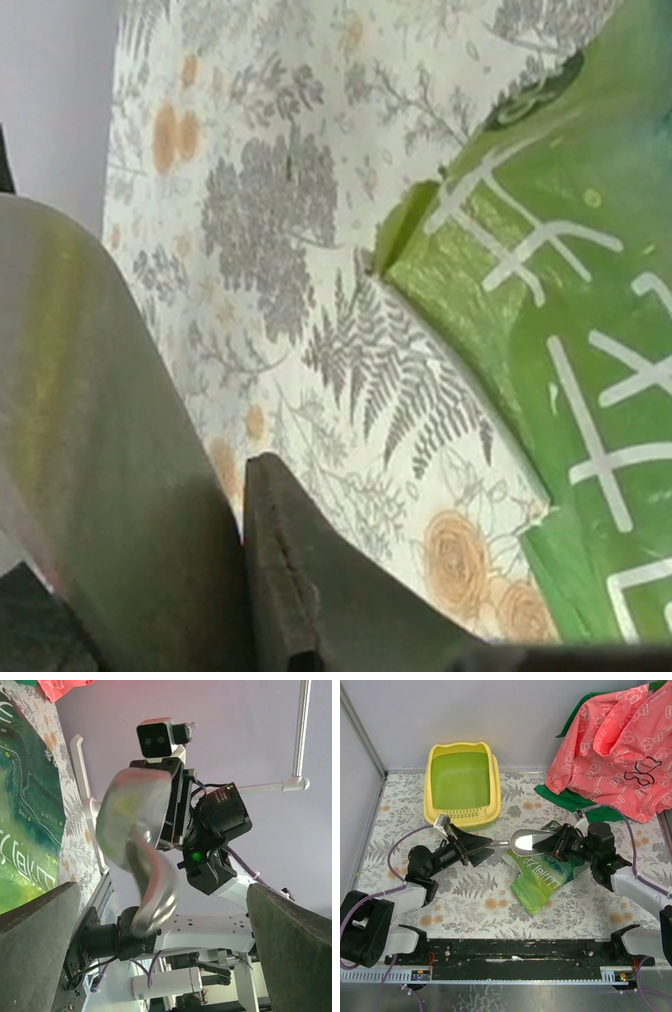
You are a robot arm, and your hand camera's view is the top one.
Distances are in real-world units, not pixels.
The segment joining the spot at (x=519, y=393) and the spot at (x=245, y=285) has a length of 12.6 inches.
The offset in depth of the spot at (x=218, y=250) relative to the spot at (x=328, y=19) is 4.3 inches.
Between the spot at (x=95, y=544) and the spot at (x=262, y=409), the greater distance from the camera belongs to the spot at (x=262, y=409).
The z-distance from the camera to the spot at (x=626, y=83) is 7.4 inches.
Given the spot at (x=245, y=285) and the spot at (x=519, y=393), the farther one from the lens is the spot at (x=245, y=285).
